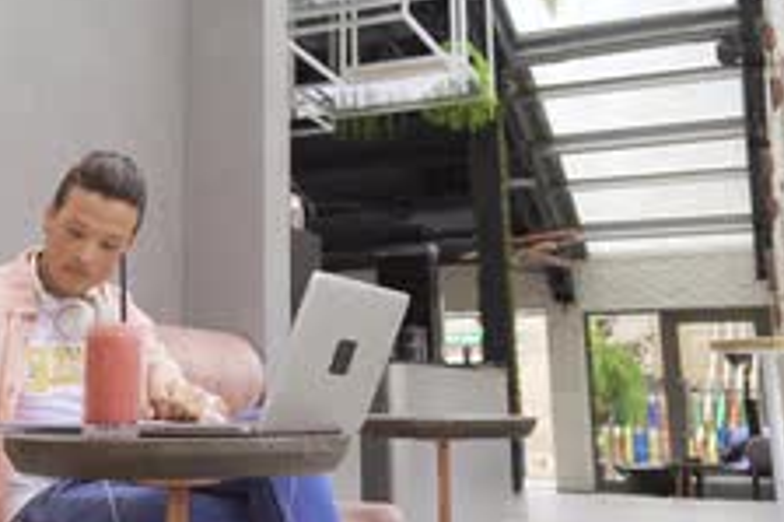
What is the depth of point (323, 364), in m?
1.434
